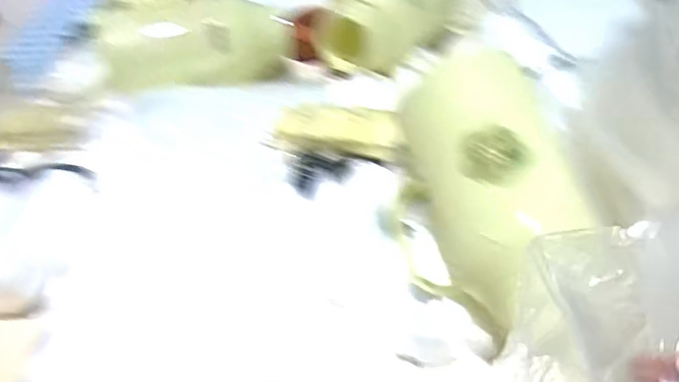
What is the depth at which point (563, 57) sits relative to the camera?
0.726 metres

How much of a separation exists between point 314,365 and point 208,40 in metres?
0.463

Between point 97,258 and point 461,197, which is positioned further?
point 97,258

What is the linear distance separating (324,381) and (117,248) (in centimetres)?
26.2

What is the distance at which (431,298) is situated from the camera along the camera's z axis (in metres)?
0.512

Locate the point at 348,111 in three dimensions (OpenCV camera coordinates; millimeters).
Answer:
(11, -90, 651)

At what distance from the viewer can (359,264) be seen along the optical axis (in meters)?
0.571

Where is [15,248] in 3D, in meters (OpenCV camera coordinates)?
(-0.334, 0.059, 0.602)

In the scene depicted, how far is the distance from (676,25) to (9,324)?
680 millimetres

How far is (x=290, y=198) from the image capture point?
0.619 metres

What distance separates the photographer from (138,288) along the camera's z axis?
1.937 feet

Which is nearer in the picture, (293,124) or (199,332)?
(199,332)

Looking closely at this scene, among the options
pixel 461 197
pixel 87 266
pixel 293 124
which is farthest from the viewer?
pixel 293 124

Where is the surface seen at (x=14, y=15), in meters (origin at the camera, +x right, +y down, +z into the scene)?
(-0.571, -0.308, 1.030)

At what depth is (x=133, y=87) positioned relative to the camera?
750 millimetres

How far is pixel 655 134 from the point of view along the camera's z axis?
0.493 meters

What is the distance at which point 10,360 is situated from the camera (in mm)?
556

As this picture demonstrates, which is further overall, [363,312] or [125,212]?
[125,212]

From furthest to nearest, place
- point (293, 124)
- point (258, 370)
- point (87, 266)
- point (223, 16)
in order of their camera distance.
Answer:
point (223, 16) → point (293, 124) → point (87, 266) → point (258, 370)

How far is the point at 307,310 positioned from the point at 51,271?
0.271 m

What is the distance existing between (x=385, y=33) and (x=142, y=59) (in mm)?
314

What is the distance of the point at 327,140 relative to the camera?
64.9cm

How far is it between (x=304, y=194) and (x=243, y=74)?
0.277m
